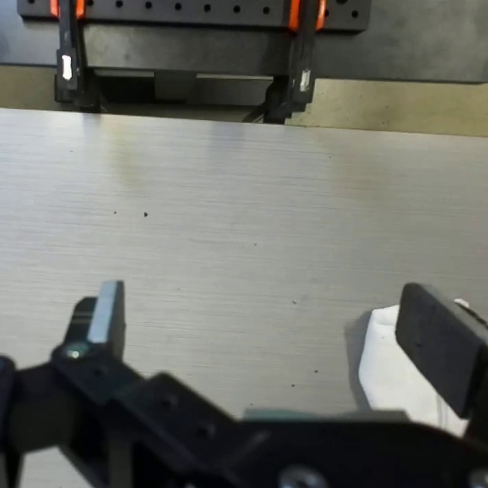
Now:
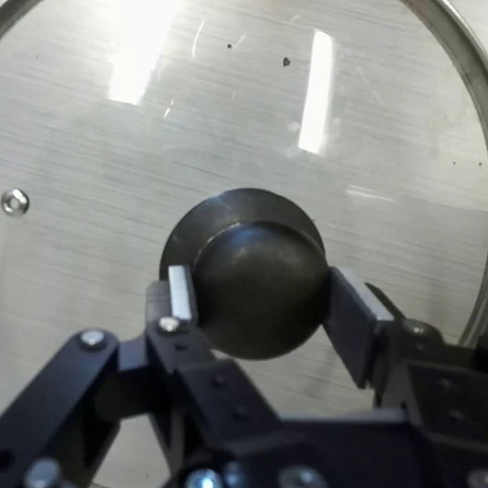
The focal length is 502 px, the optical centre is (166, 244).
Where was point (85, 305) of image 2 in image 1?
hidden
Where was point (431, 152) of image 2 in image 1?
[228, 243]
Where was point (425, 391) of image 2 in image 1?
on the gripper
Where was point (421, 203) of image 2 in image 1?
[229, 269]
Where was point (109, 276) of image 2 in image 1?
hidden
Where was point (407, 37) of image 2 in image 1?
[202, 189]
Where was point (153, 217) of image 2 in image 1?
hidden
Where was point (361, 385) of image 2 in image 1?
on the gripper
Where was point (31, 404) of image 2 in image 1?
on the gripper
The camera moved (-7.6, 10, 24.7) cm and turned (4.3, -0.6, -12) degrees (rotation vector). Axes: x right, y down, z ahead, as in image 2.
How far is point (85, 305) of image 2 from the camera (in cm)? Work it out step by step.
In image 1: hidden, so can't triangulate
Depth by eye ≈ 27.6 cm
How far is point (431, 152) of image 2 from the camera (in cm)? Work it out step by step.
In image 1: (228, 243)
Lens distortion: small
Corrected for the turn = (228, 243) rotated by (-4.3, 0.6, 12) degrees = (228, 294)
Shift in x = 228 - 431 = -203 px
Pixels from centre = 228 - 166 = 62 px
Depth = (focal length × move right - pixels from centre × move ahead) / shift = (502 × (-7.6) - 62 × 24.7) / (-203) = (-3815.2 - 1531.4) / (-203) = -5346.6 / (-203) = 26.3 cm
